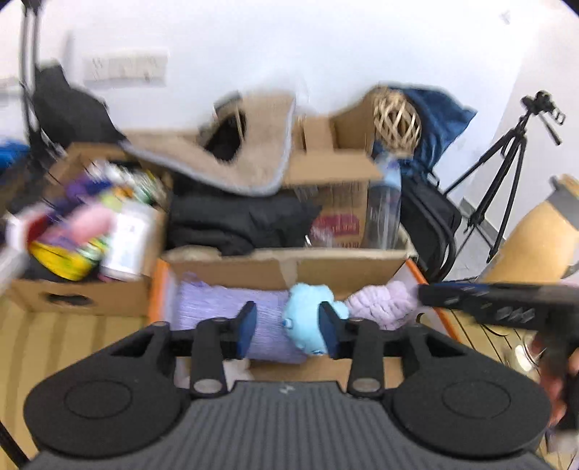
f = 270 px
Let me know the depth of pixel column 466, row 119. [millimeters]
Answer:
Maybe 630 millimeters.
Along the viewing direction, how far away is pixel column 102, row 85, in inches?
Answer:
Roughly 20.5 inches.
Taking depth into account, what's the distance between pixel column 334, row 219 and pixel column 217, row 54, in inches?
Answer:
Just about 21.0 inches.
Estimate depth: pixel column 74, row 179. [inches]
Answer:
13.9 inches from the camera.
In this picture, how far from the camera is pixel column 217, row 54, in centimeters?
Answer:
I'd say 57.1 centimeters.
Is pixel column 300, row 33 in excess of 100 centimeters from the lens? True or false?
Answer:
false
